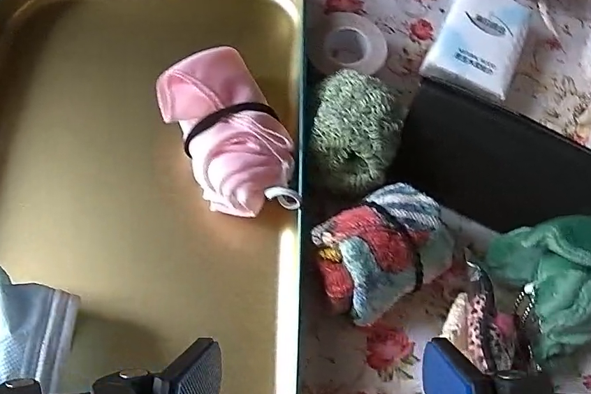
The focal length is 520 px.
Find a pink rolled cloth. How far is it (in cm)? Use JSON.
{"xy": [224, 137], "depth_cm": 23.0}
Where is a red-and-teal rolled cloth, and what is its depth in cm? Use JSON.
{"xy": [381, 253], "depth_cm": 22.2}
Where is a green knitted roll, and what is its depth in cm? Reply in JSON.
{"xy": [355, 127], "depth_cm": 24.7}
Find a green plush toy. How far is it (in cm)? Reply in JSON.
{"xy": [571, 276], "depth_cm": 21.3}
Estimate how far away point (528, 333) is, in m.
0.23
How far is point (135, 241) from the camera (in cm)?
25.3
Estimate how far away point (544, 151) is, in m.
0.25
